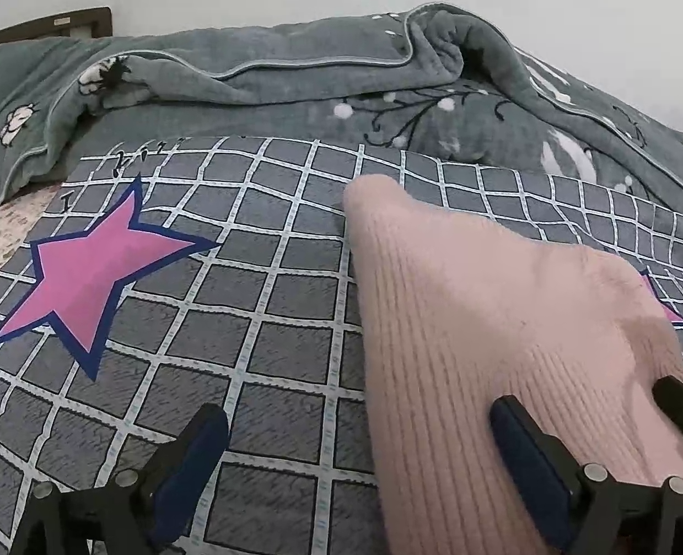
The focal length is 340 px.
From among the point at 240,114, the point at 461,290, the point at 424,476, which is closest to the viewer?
the point at 424,476

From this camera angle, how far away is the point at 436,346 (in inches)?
4.89

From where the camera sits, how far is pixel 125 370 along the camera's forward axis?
13.1cm

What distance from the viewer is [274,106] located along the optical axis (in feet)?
1.047

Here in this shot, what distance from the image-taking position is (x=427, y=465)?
0.299 feet

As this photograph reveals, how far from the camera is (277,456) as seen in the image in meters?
0.111

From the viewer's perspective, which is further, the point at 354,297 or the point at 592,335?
the point at 354,297

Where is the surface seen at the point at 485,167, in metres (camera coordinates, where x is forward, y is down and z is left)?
(0.326, -0.121, -0.152)

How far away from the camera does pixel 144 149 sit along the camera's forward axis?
0.883ft

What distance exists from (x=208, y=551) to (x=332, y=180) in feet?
0.864

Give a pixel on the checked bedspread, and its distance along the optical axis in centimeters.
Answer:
[262,348], 15.5 centimeters

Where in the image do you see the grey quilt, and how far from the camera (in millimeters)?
(306, 89), 316 millimeters

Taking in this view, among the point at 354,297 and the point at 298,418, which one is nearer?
the point at 298,418

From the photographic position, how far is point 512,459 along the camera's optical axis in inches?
3.25

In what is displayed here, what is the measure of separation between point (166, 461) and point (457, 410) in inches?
3.63

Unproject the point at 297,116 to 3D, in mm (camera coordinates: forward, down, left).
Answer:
(323, -169, 46)

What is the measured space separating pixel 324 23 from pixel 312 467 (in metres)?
0.484

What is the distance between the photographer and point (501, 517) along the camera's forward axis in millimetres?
72

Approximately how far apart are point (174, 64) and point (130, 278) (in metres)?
0.263
